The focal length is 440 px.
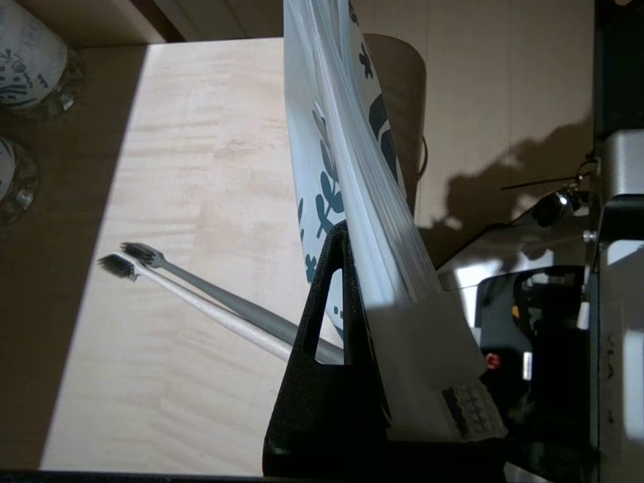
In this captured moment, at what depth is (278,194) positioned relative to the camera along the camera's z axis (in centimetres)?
28.4

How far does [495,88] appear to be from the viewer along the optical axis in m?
1.074

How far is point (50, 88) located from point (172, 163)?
0.379 feet

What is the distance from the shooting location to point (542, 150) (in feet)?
3.327

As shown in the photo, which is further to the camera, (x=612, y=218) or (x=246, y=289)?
(x=612, y=218)

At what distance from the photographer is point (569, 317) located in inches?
28.84

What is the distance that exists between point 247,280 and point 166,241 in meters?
0.068

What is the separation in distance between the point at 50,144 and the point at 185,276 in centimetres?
17.5

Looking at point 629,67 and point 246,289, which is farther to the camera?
point 629,67

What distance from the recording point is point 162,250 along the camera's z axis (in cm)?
29.6

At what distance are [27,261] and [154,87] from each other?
162 mm

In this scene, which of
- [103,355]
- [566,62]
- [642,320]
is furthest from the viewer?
[566,62]

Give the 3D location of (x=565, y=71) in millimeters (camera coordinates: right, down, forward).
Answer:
(585, -409, 1046)

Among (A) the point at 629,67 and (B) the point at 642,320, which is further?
(A) the point at 629,67

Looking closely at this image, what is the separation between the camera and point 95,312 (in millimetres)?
299

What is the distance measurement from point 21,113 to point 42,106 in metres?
0.019

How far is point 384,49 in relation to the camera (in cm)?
29.5

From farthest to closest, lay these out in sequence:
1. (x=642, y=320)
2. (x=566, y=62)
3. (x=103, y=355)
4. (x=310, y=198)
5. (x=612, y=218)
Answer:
(x=566, y=62) > (x=612, y=218) > (x=103, y=355) > (x=642, y=320) > (x=310, y=198)

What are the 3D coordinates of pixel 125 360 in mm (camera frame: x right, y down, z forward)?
(-128, 78, 283)

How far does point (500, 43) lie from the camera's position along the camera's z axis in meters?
1.096

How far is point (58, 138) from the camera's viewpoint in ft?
1.141

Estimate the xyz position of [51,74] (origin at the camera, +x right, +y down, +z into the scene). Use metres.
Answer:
(-0.200, -0.123, 0.323)

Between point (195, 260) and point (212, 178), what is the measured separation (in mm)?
58
